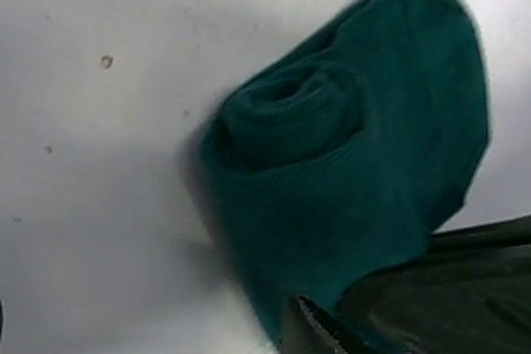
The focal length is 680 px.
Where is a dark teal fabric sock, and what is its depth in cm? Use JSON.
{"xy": [347, 151], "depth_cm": 15.6}
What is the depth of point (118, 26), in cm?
14.7
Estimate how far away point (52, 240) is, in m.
0.16
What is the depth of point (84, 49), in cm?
14.5
